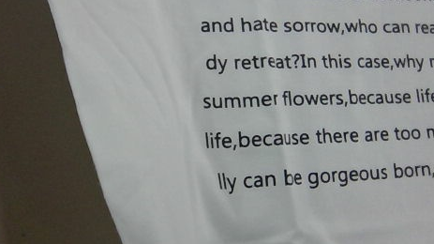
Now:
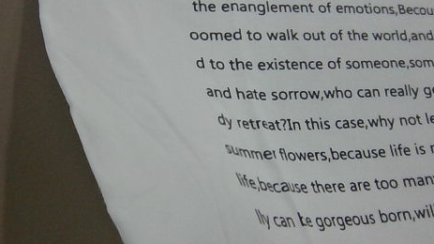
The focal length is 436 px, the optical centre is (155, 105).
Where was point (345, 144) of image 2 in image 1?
out of view
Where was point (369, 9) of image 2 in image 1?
out of view
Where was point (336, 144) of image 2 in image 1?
out of view
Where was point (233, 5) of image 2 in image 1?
out of view
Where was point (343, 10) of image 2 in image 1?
out of view
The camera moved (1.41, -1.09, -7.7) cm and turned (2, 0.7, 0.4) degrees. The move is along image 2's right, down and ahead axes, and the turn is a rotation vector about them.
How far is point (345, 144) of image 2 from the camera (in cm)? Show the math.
Match in image 1: out of view, so can't triangulate
Depth by eye ≈ 26.6 cm
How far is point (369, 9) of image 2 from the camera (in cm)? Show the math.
Match in image 1: out of view, so can't triangulate
Depth by eye ≈ 28.9 cm
